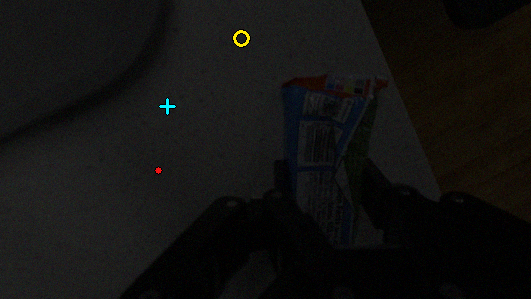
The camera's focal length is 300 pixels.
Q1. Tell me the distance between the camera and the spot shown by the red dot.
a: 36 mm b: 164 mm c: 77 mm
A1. b

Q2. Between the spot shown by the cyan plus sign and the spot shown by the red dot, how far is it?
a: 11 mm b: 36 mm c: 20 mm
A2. b

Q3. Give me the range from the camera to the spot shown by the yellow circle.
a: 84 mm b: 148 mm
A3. b

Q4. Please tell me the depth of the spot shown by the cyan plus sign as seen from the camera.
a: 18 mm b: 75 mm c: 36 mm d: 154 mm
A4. d

